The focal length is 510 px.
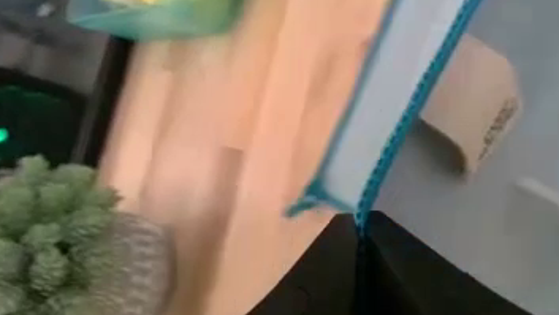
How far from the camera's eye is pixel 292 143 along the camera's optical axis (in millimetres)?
321

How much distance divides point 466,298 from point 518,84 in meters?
0.18

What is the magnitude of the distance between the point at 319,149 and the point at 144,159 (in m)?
0.21

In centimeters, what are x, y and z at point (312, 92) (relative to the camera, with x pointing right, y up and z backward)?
(2.1, 4.0, -31.7)

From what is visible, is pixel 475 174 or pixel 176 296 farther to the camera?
pixel 176 296

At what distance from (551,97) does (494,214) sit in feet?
0.18

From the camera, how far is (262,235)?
32.3 centimetres

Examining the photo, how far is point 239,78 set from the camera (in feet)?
1.24

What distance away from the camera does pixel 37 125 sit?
2645mm

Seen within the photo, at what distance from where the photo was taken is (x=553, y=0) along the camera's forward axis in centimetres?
21.7

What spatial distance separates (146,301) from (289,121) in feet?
0.51

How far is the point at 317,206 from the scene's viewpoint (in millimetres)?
292

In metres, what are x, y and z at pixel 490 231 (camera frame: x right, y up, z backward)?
(0.091, -0.032, -0.217)

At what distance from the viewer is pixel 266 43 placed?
36.2cm

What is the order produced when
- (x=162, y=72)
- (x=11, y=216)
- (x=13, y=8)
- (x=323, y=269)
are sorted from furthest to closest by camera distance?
1. (x=13, y=8)
2. (x=162, y=72)
3. (x=11, y=216)
4. (x=323, y=269)

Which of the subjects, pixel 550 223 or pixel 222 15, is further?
pixel 222 15

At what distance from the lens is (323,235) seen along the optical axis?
0.306ft
